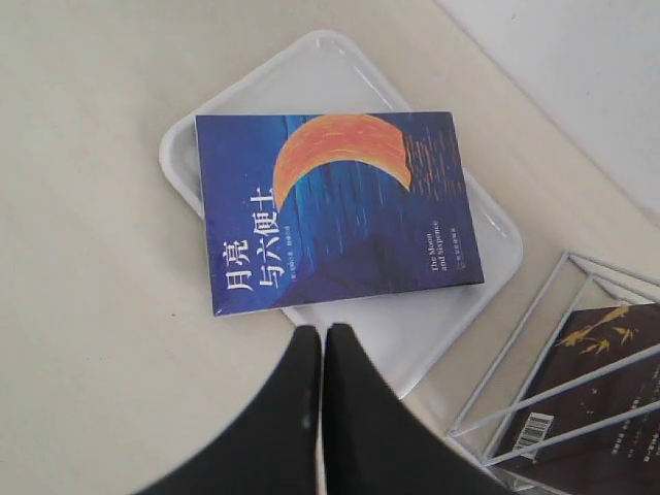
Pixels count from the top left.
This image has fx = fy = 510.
**Question:** Tell me if the surface at (x=579, y=173) is beyond 600 millimeters from the camera.
**Answer:** No.

**Question:** What is the distance between the camera and the surface at (x=569, y=195) in millimeters? Digits only.
**Answer:** 466

**Question:** What's the distance from my viewpoint to the surface at (x=217, y=90) in millimeters? Digits only.
**Answer:** 402

**Question:** What distance is there between the surface at (x=184, y=397) and the surface at (x=333, y=221) in millimeters? Digits only.
**Answer:** 157

**Question:** distance camera the surface at (x=269, y=73)
In millimeters, please. Digits only.
**Answer:** 416

**Question:** Along the viewing direction, how far away is the surface at (x=184, y=397) in millimeters? Digits only.
**Answer:** 341

